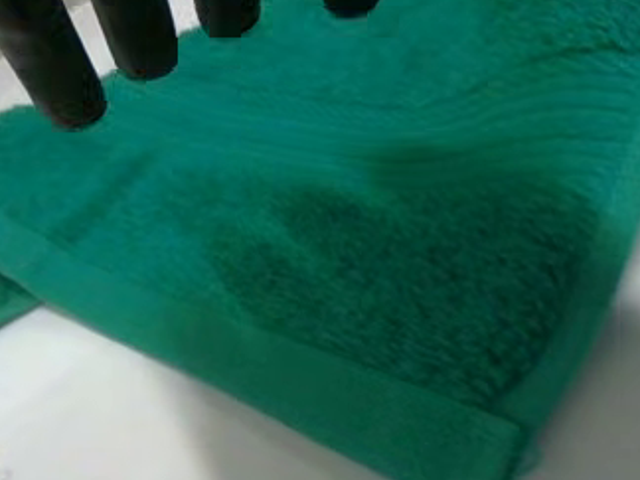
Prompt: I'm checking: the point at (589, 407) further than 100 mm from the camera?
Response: yes

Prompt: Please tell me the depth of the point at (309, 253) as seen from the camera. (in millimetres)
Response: about 201 mm

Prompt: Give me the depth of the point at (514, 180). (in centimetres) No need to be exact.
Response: about 18 cm

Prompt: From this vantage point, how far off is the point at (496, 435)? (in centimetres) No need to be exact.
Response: about 13 cm

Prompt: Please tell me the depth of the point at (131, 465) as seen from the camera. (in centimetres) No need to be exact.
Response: about 18 cm

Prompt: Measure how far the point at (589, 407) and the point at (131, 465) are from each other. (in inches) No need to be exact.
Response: about 4 in

